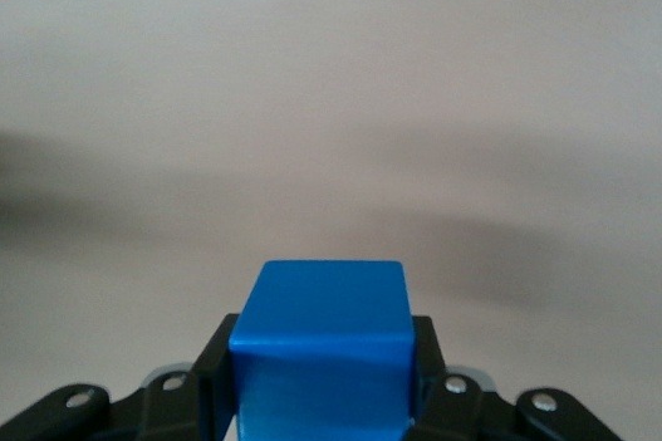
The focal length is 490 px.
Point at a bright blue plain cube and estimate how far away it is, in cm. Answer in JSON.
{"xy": [323, 336], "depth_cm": 12.7}
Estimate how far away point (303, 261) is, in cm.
17.1
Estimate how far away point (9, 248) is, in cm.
37.6
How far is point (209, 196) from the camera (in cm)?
36.0
